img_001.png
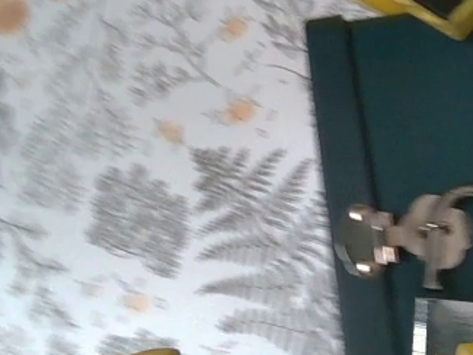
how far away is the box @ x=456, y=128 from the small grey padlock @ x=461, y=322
2.4 inches
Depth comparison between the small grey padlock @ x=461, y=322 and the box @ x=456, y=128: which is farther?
the box
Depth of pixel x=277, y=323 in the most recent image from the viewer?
11.6 inches
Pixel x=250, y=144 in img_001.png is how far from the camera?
13.0 inches
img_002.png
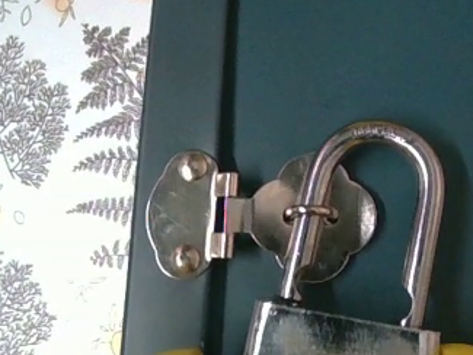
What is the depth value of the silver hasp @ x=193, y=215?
4.0 inches
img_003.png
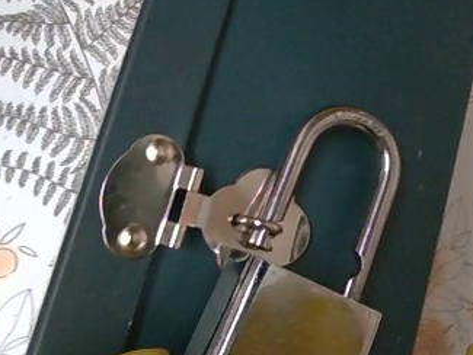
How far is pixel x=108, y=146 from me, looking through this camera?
4.2 inches
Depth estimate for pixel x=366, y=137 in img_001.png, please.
7.1 inches
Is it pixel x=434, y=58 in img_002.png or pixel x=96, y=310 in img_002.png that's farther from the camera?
pixel x=96, y=310 in img_002.png
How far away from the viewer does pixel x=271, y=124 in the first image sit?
13.0 inches
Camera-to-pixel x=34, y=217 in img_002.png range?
9.9 inches
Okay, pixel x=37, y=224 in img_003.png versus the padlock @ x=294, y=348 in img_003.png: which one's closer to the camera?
the padlock @ x=294, y=348 in img_003.png
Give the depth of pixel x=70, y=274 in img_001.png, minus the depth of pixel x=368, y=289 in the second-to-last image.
9.4 inches
